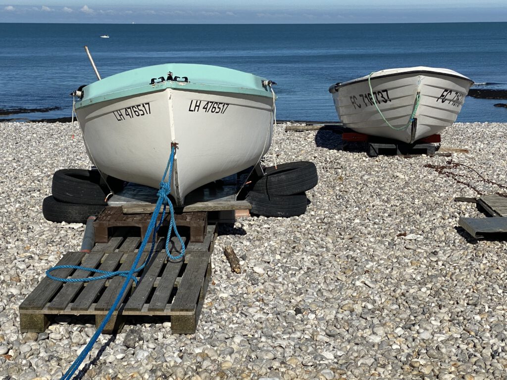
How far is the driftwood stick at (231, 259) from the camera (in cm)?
594.9
